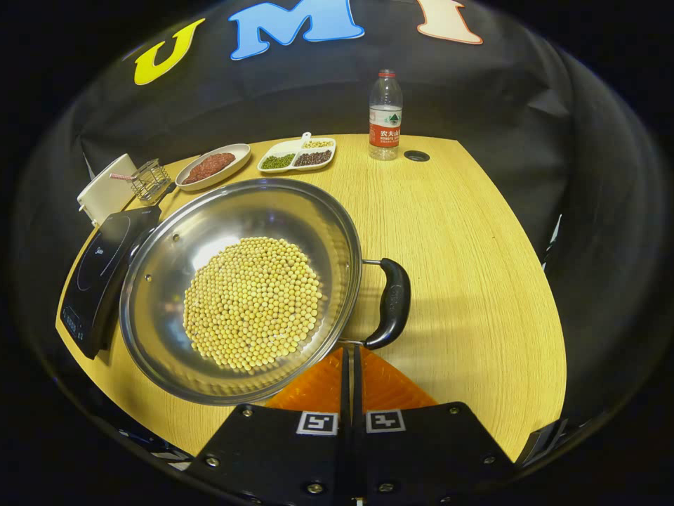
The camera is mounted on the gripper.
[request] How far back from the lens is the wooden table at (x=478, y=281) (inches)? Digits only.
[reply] 8.7
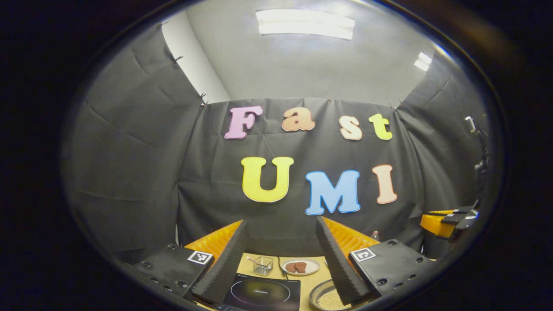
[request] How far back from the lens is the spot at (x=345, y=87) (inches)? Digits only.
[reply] 89.2
